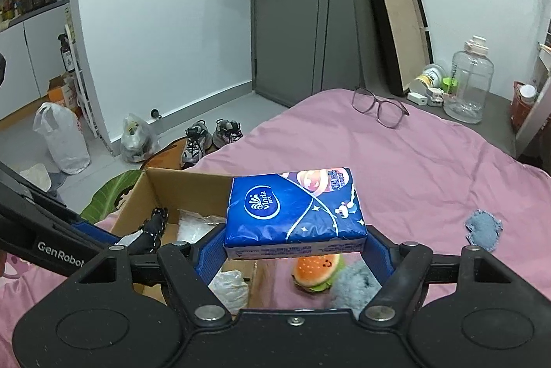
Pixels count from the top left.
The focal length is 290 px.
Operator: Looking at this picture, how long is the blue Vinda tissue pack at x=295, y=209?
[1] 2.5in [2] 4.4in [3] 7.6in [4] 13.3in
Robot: [1]
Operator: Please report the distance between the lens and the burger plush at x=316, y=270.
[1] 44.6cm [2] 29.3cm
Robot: [2]
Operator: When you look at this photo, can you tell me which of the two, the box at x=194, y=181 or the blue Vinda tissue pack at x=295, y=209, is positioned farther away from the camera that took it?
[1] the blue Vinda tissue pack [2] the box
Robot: [2]
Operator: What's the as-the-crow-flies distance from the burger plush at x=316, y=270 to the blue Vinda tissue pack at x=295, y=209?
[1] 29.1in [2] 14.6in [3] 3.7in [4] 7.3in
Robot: [4]
